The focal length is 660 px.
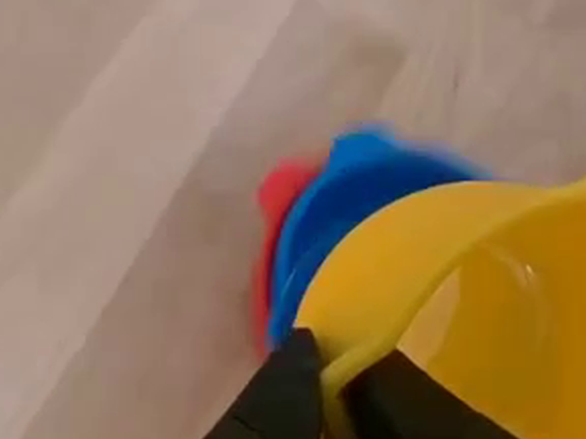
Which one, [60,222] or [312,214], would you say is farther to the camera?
[60,222]

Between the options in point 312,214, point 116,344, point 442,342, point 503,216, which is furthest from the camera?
point 116,344

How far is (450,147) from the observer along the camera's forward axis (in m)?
0.26

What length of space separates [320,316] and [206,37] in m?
0.17

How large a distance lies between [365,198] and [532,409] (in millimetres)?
75

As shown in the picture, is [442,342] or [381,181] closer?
[442,342]

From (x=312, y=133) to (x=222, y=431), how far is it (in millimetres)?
190

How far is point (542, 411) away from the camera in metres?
0.14

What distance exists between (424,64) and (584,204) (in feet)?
0.58

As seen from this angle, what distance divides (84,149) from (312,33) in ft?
0.33

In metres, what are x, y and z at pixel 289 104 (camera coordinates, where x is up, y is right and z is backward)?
(0.043, -0.002, -0.252)

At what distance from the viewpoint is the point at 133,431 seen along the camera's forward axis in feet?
0.68

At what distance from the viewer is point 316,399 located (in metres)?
0.08

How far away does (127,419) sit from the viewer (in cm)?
20.6

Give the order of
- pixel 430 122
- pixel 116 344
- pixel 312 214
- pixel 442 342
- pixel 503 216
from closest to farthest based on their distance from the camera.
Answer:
pixel 503 216, pixel 442 342, pixel 312 214, pixel 116 344, pixel 430 122

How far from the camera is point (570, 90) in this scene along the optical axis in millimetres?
281

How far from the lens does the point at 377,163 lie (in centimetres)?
18.7

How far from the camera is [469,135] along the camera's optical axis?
0.867 feet

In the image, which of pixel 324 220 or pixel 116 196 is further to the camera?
pixel 116 196

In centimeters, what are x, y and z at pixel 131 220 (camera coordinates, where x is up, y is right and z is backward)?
(0.0, -5.6, -22.6)

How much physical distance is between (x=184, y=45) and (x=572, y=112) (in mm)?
160

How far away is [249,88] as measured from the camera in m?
0.25

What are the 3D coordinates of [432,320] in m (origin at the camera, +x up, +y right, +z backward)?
(-0.021, 0.029, -0.139)
